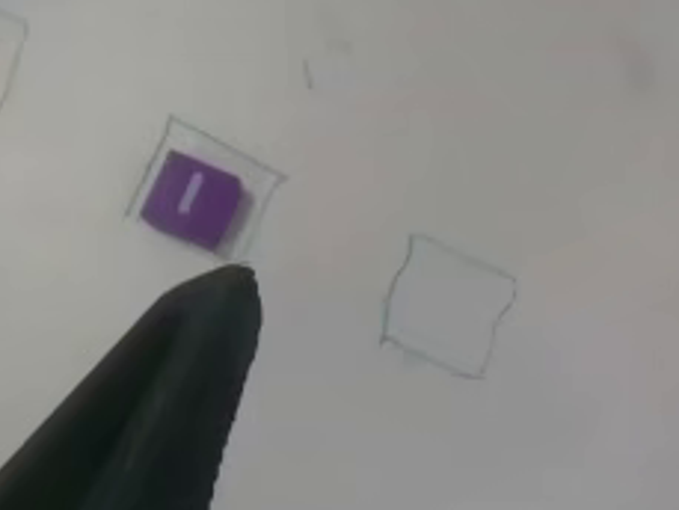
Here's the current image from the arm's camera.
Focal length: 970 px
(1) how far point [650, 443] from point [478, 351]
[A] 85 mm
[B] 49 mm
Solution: [A]
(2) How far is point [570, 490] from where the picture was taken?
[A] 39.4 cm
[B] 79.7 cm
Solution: [A]
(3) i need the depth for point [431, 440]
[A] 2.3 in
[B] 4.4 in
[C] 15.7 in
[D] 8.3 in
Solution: [C]
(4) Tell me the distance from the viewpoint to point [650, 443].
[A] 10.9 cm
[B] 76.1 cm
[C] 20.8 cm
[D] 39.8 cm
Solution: [D]
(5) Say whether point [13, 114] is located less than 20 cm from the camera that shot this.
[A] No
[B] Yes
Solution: [A]
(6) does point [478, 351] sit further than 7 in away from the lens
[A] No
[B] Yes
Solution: [B]
